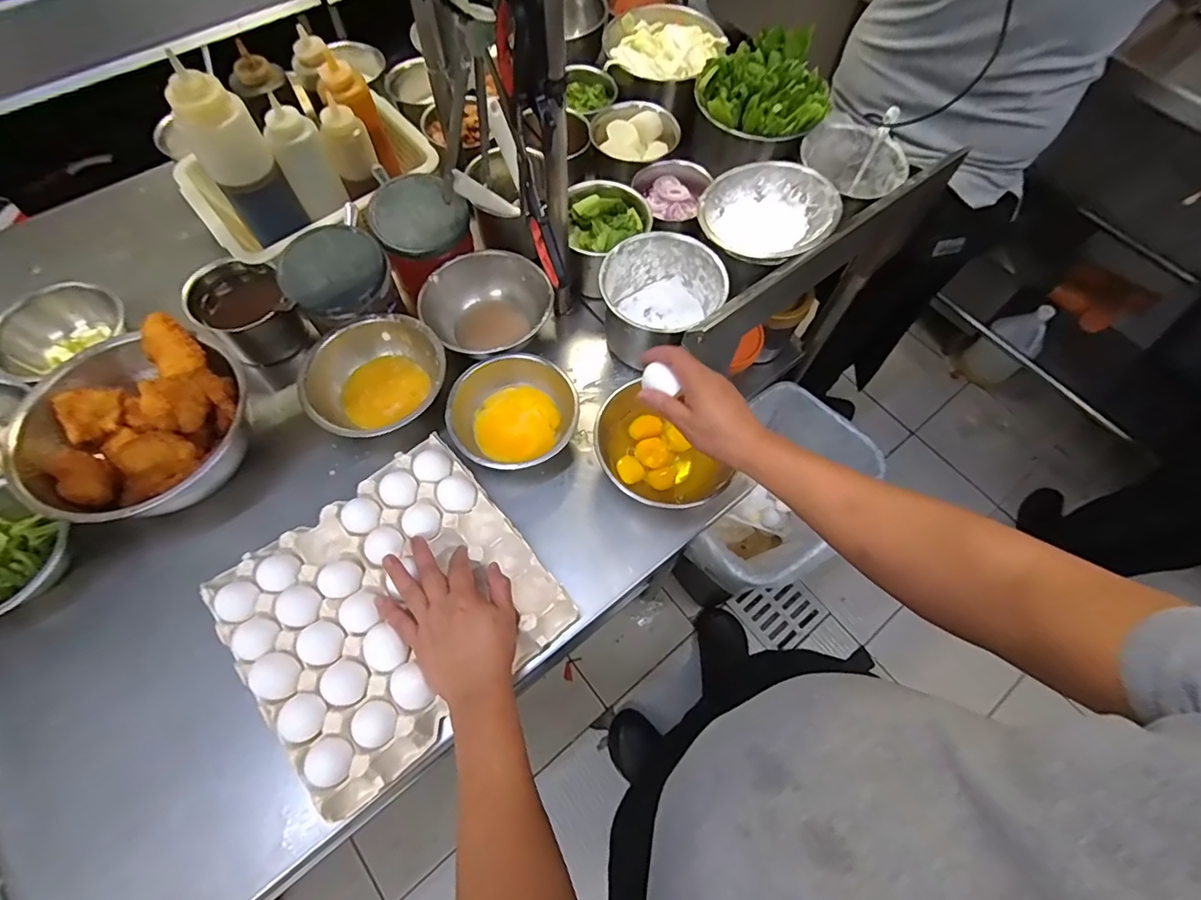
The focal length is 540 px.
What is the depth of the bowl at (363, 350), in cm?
67.7
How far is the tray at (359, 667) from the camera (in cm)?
57.7
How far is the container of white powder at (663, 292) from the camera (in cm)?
71.7
